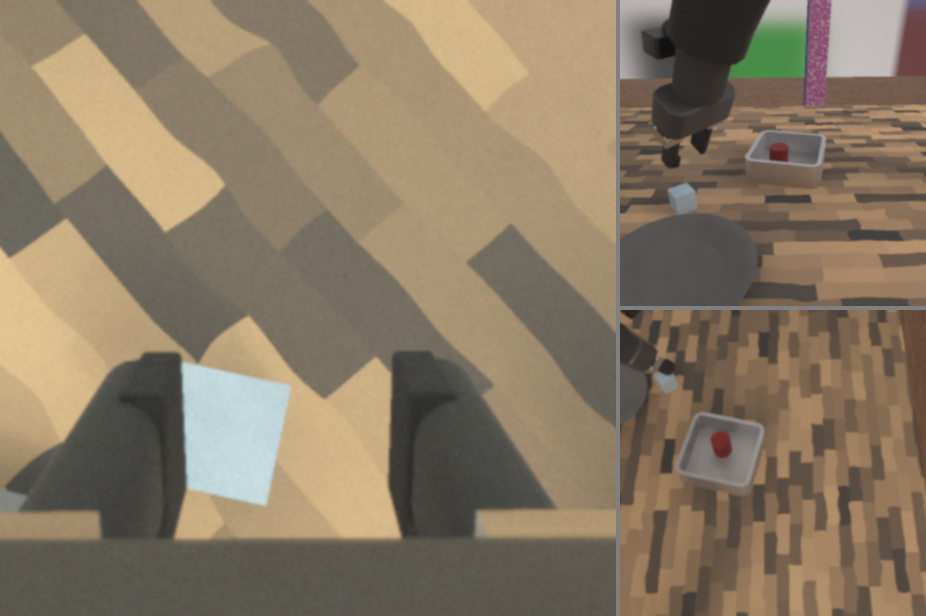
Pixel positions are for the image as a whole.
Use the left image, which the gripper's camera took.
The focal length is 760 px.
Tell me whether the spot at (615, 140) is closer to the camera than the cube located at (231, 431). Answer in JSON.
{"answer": false}
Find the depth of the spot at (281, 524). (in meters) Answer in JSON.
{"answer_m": 0.205}
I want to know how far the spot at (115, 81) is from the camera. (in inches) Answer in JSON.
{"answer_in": 9.1}
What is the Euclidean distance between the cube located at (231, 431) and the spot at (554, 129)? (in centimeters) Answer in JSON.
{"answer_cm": 14.2}
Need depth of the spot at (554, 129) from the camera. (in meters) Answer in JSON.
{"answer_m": 0.241}
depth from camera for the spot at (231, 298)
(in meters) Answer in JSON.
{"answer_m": 0.219}
